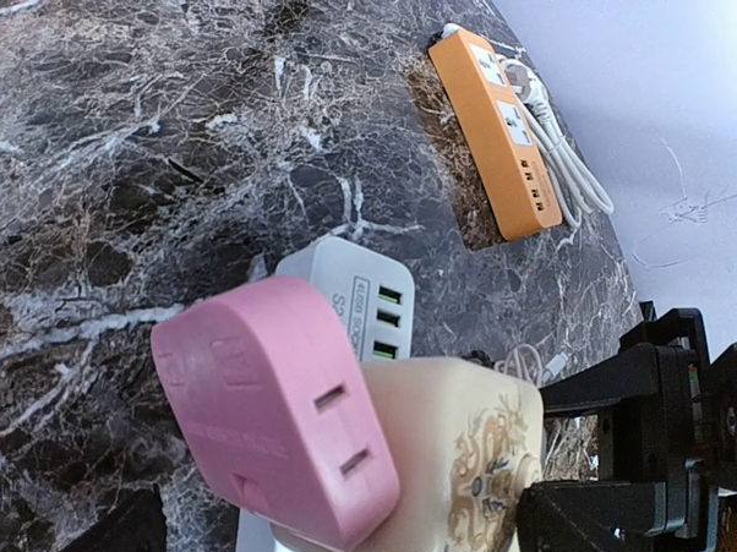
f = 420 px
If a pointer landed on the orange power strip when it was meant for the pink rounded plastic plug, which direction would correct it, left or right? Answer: Left
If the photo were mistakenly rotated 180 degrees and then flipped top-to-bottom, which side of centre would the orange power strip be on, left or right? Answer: Left
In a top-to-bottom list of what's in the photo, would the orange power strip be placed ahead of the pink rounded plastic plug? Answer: Yes
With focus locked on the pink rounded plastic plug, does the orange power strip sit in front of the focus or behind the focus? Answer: Behind the focus
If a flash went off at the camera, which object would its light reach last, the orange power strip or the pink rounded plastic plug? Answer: The orange power strip
